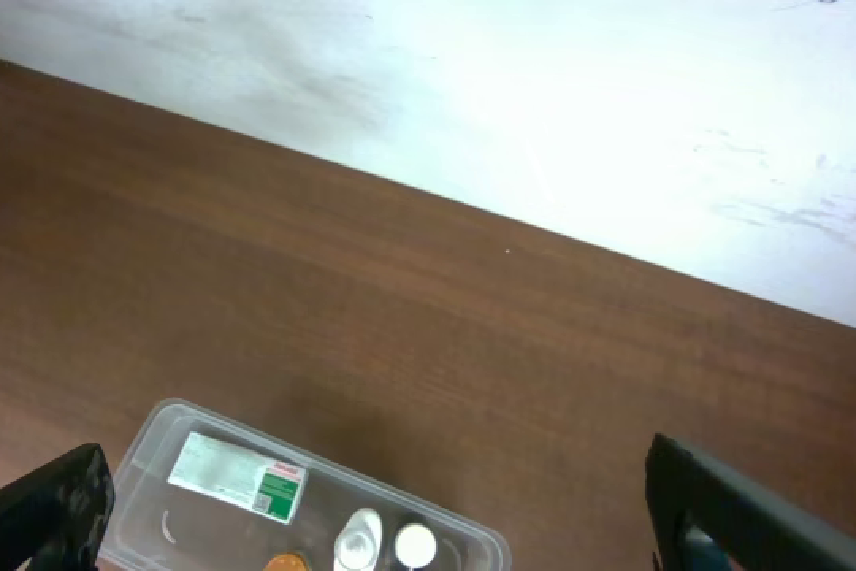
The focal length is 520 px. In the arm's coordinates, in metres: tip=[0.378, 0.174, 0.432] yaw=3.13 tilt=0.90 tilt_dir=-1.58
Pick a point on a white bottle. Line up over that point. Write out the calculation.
White bottle: pixel (357, 544)
Where the gripper would land: (360, 528)
Error right in the image ≈ -0.002 m
Error up in the image ≈ -0.012 m
Image right, in the arm's axes = (cos(yaw), sin(yaw)) = (cos(3.13), sin(3.13)) = (-1.000, 0.012)
Image up, in the arm's axes = (-sin(yaw), cos(yaw)) = (-0.012, -1.000)
Move = error right × image right + error up × image up = -0.002 × (-1.000, 0.012) + (-0.012) × (-0.012, -1.000) = (0.002, 0.012) m
Goal = tip + move = (0.378, 0.174) + (0.002, 0.012) = (0.380, 0.186) m
Length of the move = √(0.002² + 0.012²) = 0.012 m
Lined up before moving (within 0.02 m)? 0.012 < 0.02, so yes
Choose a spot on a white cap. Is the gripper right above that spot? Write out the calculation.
White cap: pixel (414, 540)
Where the gripper would land: (360, 528)
Error right in the image ≈ 0.041 m
Error up in the image ≈ -0.009 m
Image right, in the arm's axes = (cos(yaw), sin(yaw)) = (cos(3.13), sin(3.13)) = (-1.000, 0.012)
Image up, in the arm's axes = (-sin(yaw), cos(yaw)) = (-0.012, -1.000)
Move = error right × image right + error up × image up = 0.041 × (-1.000, 0.012) + (-0.009) × (-0.012, -1.000) = (-0.041, 0.009) m
Goal = tip + move = (0.378, 0.174) + (-0.041, 0.009) = (0.337, 0.183) m
Length of the move = √((-0.041)² + 0.009²) = 0.042 m
Lined up (within 0.02 m)? 0.042 ≥ 0.02, so no
